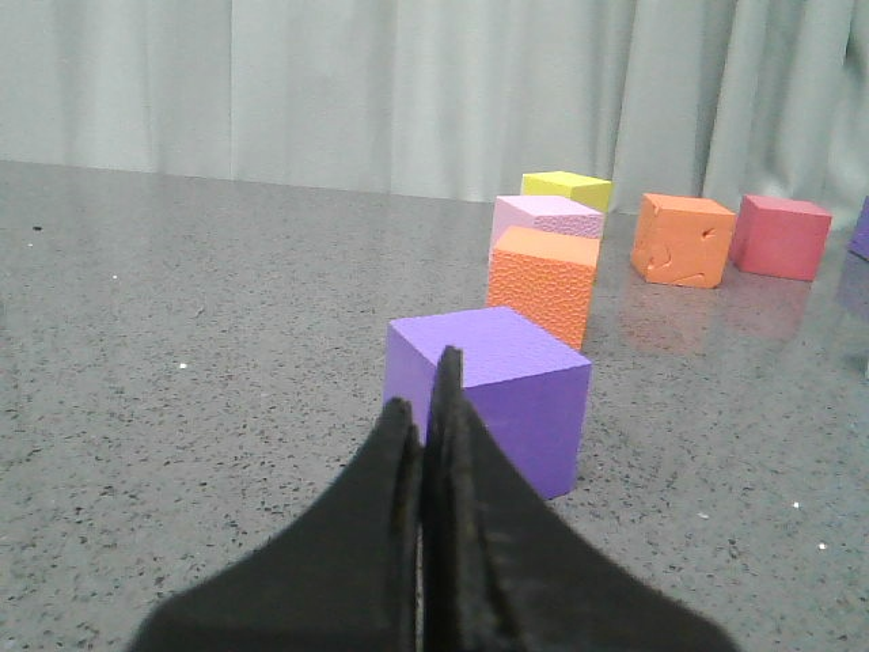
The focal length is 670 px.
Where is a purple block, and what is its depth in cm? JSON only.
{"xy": [492, 394], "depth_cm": 23.4}
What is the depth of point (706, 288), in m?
0.54
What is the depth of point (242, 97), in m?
0.74
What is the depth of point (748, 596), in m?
0.23
